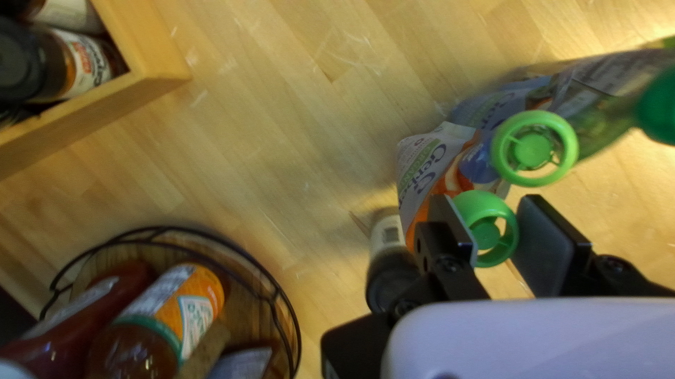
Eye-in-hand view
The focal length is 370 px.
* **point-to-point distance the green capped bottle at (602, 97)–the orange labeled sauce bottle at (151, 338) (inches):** 12
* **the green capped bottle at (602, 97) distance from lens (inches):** 8
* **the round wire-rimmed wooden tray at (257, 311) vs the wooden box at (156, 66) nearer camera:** wooden box
